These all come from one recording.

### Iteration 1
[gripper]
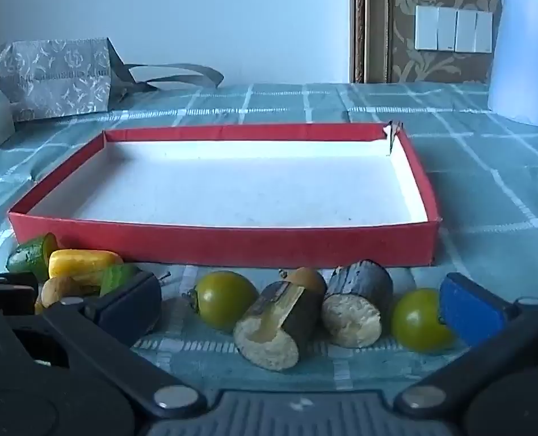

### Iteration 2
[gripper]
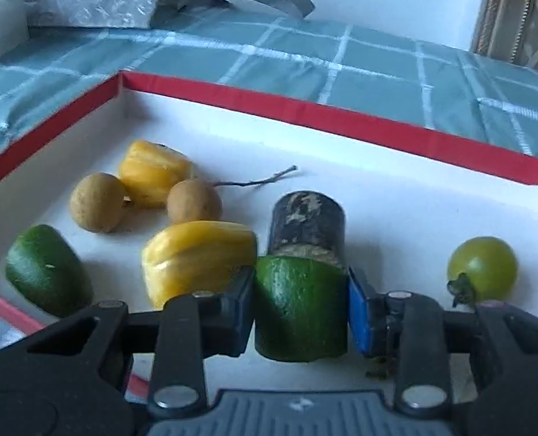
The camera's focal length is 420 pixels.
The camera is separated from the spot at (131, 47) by 0.399 meters.
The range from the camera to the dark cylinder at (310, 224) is 0.172 meters.
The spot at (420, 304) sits 0.090 meters from the camera.
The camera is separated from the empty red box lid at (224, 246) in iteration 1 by 0.267 meters.
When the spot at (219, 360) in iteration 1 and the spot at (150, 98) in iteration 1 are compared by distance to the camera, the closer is the spot at (219, 360) in iteration 1.
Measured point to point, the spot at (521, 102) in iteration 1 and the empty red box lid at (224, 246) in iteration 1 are 0.492 meters apart.
